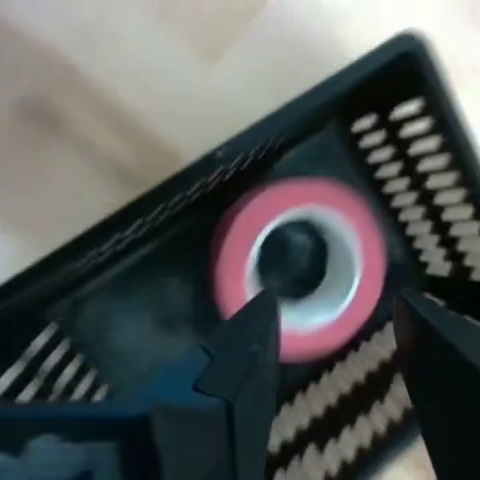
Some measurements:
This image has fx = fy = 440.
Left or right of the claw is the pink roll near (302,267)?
For the pink roll near (302,267), it's left.
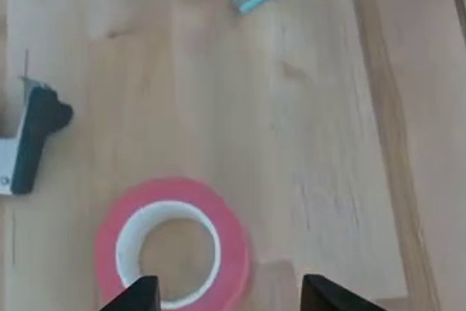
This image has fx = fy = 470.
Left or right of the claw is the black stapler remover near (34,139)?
For the black stapler remover near (34,139), it's left.
